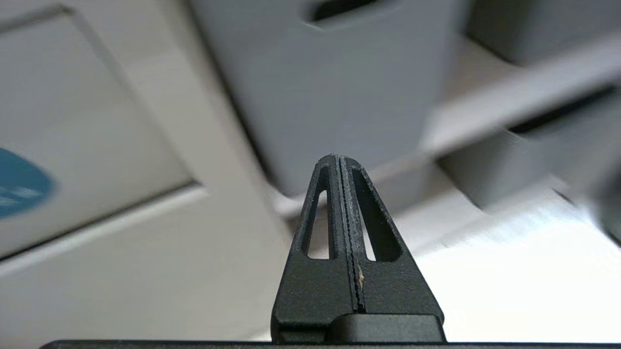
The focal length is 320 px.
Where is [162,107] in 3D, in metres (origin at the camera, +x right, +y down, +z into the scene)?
(-0.118, -0.057, 0.251)

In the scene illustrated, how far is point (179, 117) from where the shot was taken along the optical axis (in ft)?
0.858

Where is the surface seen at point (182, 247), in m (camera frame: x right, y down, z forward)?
(-0.164, 0.089, 0.402)

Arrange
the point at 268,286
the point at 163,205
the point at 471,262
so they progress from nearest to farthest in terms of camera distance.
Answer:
the point at 163,205 < the point at 268,286 < the point at 471,262

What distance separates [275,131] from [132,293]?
0.315 m

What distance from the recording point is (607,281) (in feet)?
2.434

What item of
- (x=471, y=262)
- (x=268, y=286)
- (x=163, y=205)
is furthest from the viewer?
(x=471, y=262)

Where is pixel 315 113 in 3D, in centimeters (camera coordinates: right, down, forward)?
(0.5, -6.9, 33.6)

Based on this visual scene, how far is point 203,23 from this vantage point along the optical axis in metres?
0.232

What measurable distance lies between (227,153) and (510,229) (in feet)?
2.783

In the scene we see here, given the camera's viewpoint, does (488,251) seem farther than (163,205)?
Yes

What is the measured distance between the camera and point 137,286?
431mm

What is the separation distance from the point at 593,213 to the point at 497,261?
0.304 m

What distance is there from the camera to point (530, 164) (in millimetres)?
699

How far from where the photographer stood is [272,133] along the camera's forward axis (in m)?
0.339

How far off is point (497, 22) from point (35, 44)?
2.099 ft

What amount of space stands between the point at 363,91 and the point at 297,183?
156 mm

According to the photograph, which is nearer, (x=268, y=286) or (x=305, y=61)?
(x=305, y=61)

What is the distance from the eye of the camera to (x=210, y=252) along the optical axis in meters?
0.432

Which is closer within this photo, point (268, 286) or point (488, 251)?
point (268, 286)

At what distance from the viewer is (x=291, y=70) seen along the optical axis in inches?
11.14

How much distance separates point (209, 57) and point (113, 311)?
0.408 meters

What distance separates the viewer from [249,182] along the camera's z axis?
352 millimetres
